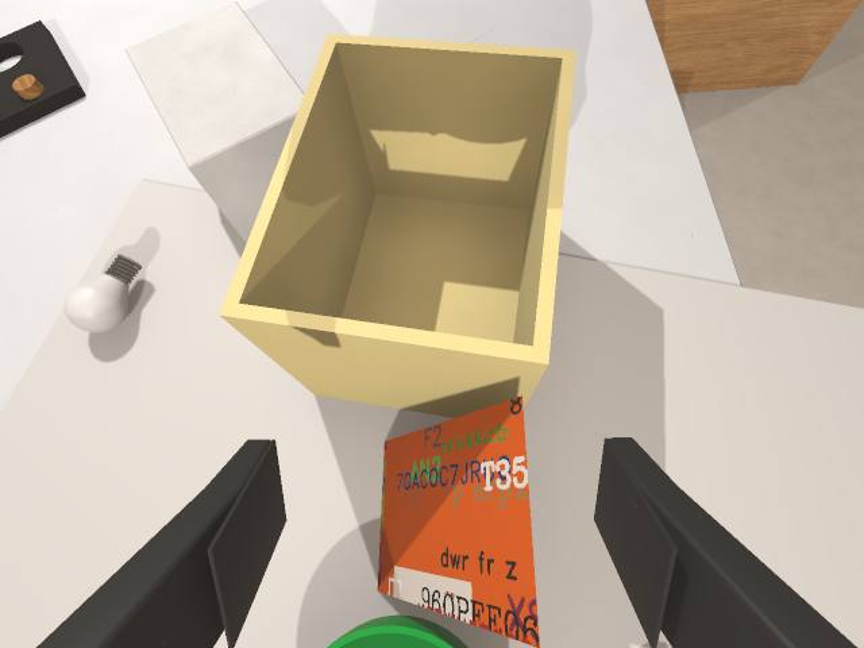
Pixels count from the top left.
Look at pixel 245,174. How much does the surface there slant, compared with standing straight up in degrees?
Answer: 0
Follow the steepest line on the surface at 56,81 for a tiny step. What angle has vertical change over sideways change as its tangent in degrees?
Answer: 0
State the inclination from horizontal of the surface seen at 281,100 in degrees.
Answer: 0
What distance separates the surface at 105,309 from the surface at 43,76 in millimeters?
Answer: 229
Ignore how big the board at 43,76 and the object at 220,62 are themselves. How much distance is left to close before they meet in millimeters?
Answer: 132
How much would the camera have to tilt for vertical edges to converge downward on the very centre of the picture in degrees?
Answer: 23
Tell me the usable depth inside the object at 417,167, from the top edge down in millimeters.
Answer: 98
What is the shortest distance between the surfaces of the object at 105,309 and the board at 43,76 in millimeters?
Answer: 171
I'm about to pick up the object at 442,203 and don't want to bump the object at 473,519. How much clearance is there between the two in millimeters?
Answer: 8
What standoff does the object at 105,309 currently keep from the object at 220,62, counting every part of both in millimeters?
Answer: 59
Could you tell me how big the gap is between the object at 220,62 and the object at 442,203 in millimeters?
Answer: 7
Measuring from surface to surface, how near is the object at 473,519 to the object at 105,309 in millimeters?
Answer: 162
